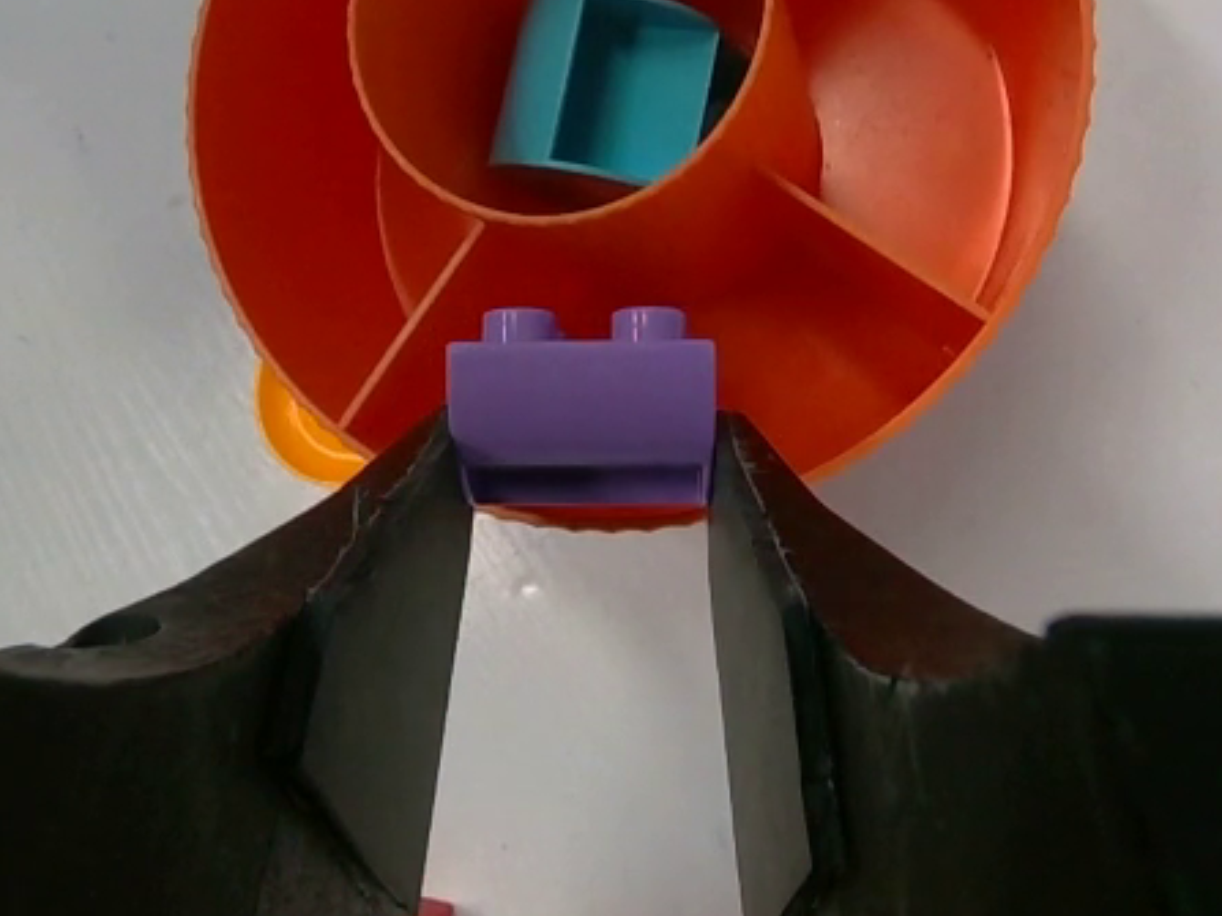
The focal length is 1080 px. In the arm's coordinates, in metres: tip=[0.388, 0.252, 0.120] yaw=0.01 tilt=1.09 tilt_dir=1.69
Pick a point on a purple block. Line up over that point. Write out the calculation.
Purple block: pixel (589, 422)
Where the gripper would land: (587, 433)
Error right in the image ≈ 0.006 m
Error up in the image ≈ -0.001 m
Image right, in the arm's axes = (cos(yaw), sin(yaw)) = (cos(0.01), sin(0.01)) = (1.000, 0.010)
Image up, in the arm's axes = (-sin(yaw), cos(yaw)) = (-0.010, 1.000)
Move = error right · image right + error up · image up = 0.006 · (1.000, 0.010) + (-0.001) · (-0.010, 1.000) = (0.006, -0.001) m
New position = tip + move = (0.388, 0.252) + (0.006, -0.001) = (0.394, 0.251) m
Length of the move = √(0.006² + (-0.001)²) = 0.006 m
Already lined up (within 0.02 m)? 0.006 < 0.02, so yes
